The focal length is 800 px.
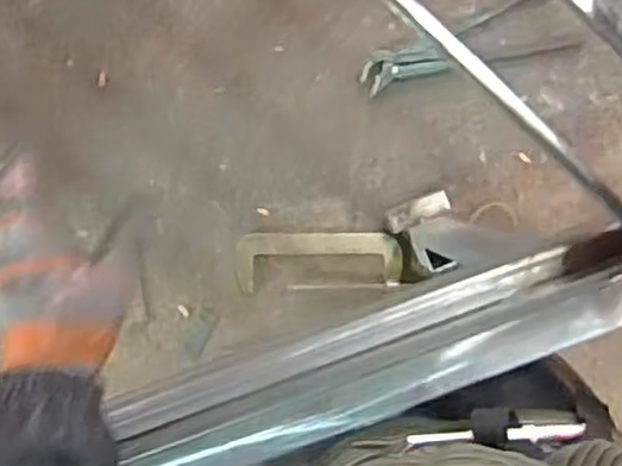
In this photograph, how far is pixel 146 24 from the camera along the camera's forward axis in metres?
1.417

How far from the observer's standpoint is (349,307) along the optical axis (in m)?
1.463

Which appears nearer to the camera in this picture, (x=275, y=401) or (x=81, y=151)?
(x=275, y=401)

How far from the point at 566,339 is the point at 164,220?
88.5cm

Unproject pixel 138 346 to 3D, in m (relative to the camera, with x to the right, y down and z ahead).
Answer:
(-0.314, 0.207, 1.460)

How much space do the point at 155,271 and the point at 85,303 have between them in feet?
3.135

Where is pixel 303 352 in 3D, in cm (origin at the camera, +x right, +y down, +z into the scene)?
(-0.6, 10.5, 69.9)

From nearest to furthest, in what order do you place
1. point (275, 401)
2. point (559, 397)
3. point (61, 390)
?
point (61, 390) → point (275, 401) → point (559, 397)

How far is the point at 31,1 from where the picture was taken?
4.614 ft

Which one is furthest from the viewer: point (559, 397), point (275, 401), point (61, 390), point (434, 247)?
point (434, 247)

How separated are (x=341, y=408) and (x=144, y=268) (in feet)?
2.745

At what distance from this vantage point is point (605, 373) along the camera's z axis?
59.00 inches

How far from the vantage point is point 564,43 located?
4.583 feet

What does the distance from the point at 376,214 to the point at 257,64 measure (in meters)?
0.339

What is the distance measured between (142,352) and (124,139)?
386 mm

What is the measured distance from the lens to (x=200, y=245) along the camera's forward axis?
143.6cm

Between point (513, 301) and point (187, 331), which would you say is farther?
point (187, 331)

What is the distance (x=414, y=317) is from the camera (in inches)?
27.07

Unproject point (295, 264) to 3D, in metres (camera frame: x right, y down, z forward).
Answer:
(-0.028, 0.058, 1.456)

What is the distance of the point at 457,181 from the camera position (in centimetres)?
145.3

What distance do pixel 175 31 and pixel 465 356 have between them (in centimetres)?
93.7

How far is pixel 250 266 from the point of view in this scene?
1448 millimetres

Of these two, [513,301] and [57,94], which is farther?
[57,94]
